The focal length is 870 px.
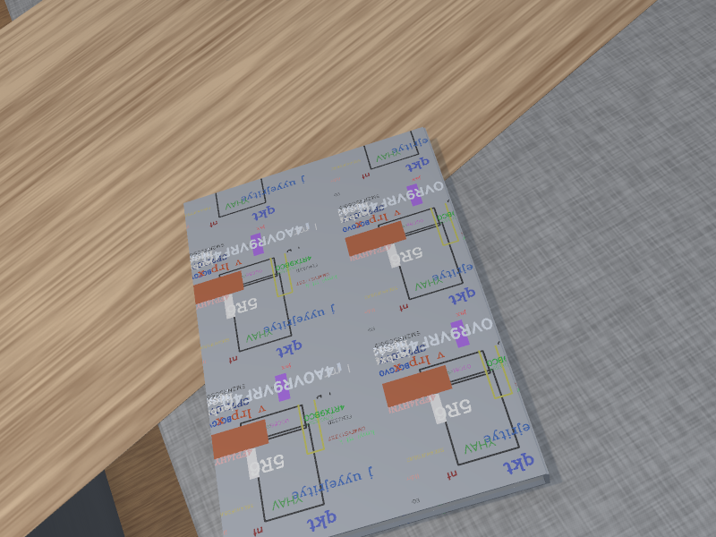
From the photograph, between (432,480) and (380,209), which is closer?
(432,480)

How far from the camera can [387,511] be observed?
0.37m

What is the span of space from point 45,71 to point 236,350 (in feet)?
0.95

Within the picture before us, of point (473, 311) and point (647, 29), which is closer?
point (473, 311)

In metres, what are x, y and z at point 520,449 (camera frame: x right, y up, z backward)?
(0.068, -0.076, -0.368)

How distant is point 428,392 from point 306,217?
12.3 centimetres

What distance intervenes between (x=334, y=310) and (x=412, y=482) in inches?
3.79

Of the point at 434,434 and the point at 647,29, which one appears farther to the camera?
the point at 647,29

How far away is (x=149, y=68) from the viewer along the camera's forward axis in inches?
22.67

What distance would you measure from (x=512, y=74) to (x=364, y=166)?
0.346 feet

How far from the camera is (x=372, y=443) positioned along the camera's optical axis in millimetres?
384

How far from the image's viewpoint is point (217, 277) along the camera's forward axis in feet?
1.49

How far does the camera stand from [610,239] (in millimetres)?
427

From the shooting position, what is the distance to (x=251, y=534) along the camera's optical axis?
0.37 meters

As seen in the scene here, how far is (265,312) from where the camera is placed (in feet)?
1.43

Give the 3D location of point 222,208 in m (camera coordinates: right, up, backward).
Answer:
(-0.074, 0.033, -0.478)

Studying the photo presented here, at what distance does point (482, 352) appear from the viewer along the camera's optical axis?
396mm

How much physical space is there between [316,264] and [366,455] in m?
0.11

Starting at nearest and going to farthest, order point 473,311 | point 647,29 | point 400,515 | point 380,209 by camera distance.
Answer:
1. point 400,515
2. point 473,311
3. point 380,209
4. point 647,29

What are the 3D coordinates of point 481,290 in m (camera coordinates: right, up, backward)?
(0.059, -0.010, -0.415)

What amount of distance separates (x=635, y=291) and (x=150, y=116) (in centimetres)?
31.4

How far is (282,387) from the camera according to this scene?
409mm

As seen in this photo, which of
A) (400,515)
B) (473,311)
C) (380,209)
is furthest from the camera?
(380,209)
